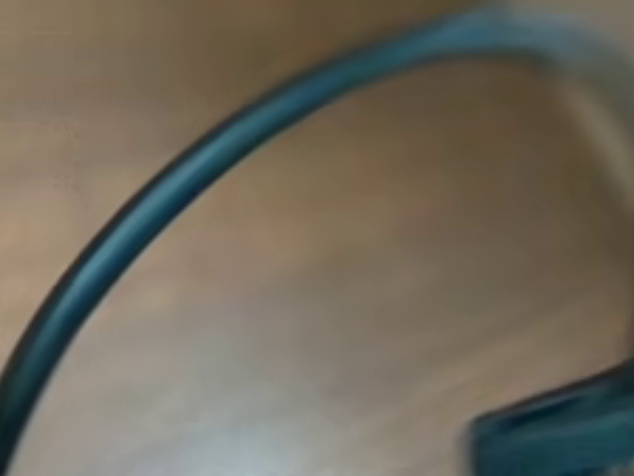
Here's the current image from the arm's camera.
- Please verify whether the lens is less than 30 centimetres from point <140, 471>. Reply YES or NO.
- NO
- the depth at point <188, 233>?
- ~60.3 centimetres
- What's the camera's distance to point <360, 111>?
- ~75.5 centimetres
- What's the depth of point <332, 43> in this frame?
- ~77.3 centimetres
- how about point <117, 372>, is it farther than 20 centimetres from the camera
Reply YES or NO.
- YES
